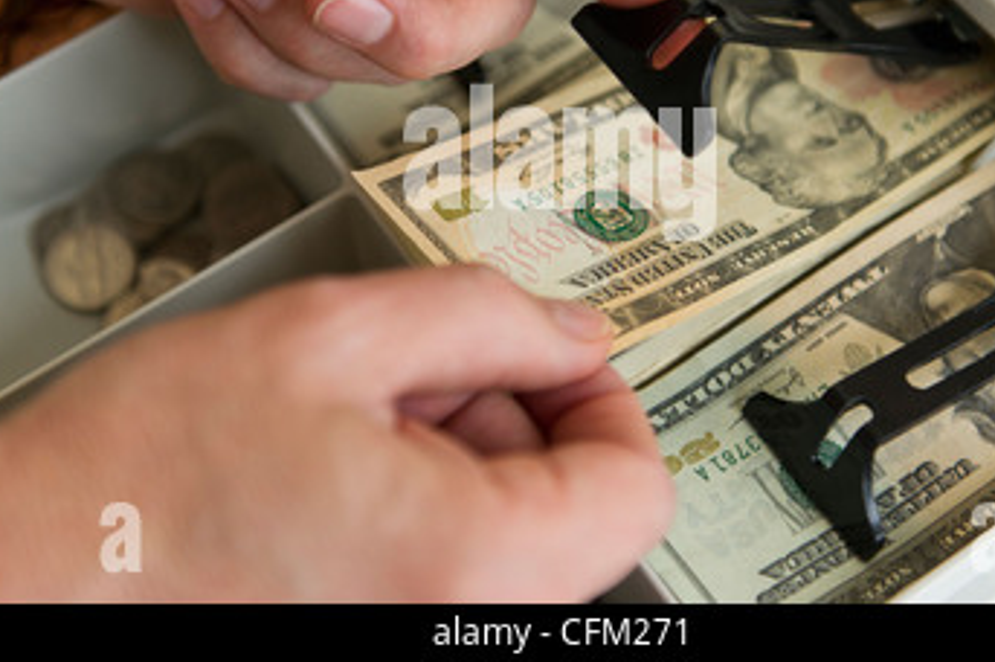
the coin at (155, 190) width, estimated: 2.2 centimetres
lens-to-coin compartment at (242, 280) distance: 41.5 centimetres
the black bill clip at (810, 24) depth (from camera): 40.3 centimetres
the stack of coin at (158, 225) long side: 6.0 centimetres
